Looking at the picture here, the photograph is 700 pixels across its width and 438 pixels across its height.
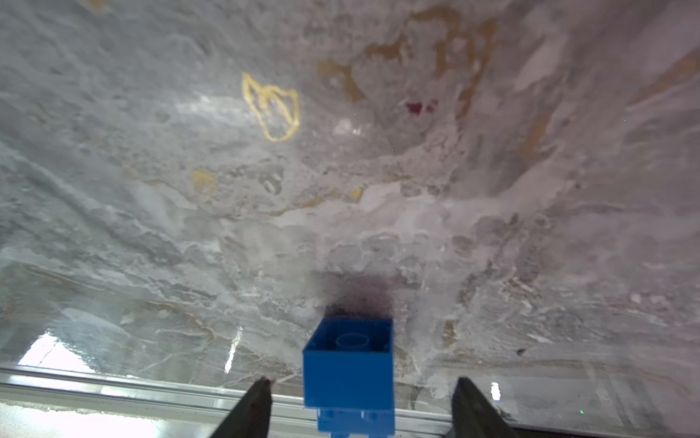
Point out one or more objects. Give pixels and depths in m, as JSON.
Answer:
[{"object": "blue brick", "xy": [348, 371], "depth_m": 0.106}]

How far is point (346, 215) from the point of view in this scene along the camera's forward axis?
3.89 inches

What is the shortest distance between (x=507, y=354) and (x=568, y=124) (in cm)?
11.2

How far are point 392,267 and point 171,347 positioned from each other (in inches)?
5.44

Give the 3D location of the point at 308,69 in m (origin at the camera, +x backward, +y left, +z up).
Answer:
(-0.071, 0.009, 0.032)

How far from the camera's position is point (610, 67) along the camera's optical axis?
65 mm

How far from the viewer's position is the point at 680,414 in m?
0.175

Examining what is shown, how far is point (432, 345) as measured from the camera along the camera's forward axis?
0.148m

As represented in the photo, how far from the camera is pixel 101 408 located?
0.249 m

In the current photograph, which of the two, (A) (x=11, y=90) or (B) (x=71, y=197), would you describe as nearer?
(A) (x=11, y=90)

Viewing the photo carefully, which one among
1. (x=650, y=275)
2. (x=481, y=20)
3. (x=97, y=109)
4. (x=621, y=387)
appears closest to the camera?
(x=481, y=20)

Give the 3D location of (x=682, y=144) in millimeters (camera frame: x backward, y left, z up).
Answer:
(-74, -82, 17)

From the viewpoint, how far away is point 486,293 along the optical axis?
11.8 centimetres

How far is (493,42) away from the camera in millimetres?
64

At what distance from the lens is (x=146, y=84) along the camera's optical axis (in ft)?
0.253

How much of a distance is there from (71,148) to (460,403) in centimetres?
13.3

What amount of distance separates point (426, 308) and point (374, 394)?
39 mm

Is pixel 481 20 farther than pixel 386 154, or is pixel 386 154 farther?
pixel 386 154
